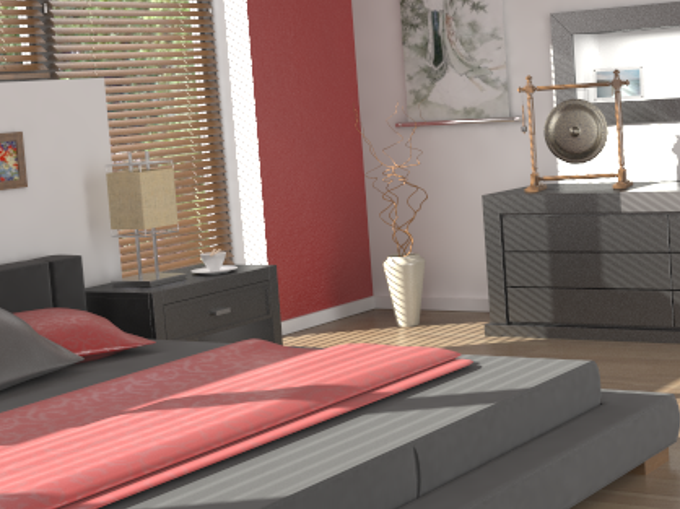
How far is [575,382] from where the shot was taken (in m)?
3.80

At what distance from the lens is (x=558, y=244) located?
5927mm

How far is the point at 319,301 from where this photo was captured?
6.86 m

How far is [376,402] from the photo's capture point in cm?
362

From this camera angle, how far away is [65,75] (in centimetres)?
581

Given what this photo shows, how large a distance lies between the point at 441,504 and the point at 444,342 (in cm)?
301

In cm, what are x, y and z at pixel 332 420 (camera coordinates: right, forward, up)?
(-2, 346, -39)

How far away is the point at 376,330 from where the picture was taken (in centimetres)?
654

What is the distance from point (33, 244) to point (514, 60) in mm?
2427

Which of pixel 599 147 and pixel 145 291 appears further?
pixel 599 147

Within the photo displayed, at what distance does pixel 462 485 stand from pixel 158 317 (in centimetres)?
219

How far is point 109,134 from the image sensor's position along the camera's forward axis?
6.00 meters

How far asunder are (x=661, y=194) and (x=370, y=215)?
6.26ft

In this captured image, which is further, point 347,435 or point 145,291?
point 145,291

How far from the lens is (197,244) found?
6.45 meters

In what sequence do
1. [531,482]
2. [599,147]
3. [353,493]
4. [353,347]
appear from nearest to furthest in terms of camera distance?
1. [353,493]
2. [531,482]
3. [353,347]
4. [599,147]

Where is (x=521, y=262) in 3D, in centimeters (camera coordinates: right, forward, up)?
(77, 605, -3)

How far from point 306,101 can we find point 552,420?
11.0ft

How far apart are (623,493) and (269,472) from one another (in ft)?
3.69

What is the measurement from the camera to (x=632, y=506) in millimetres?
3599

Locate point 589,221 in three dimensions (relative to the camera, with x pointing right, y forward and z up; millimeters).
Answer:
(1019, 5828, 132)

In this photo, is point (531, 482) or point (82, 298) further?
point (82, 298)

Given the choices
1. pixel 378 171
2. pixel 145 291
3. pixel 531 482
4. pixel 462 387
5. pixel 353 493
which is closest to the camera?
pixel 353 493
